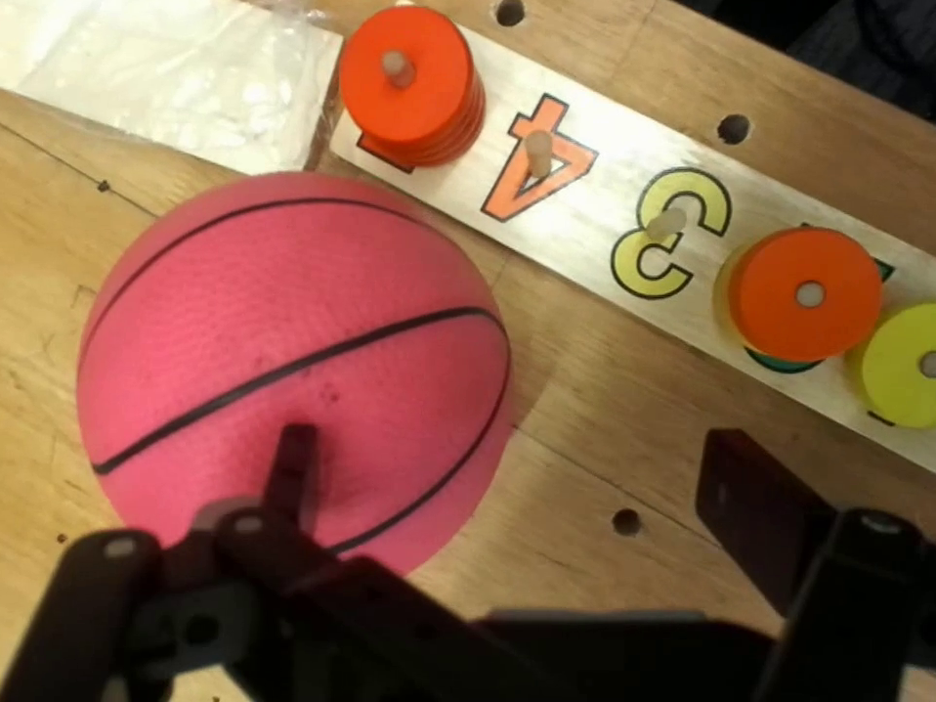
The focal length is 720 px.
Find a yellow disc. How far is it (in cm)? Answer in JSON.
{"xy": [921, 400], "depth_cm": 20.4}
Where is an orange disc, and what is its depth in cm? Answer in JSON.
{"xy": [786, 322], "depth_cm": 20.0}
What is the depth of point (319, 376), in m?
0.155
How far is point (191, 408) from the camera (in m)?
0.154
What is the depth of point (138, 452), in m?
0.159
